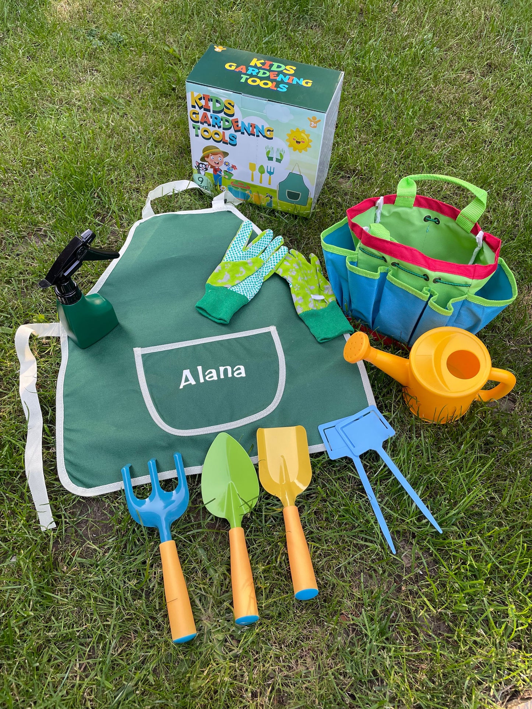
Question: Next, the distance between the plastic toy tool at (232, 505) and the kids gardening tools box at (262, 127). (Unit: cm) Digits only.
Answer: 49.8

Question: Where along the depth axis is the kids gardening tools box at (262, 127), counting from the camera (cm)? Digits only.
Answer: 88.8

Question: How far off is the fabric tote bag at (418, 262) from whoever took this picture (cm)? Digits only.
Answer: 75.6

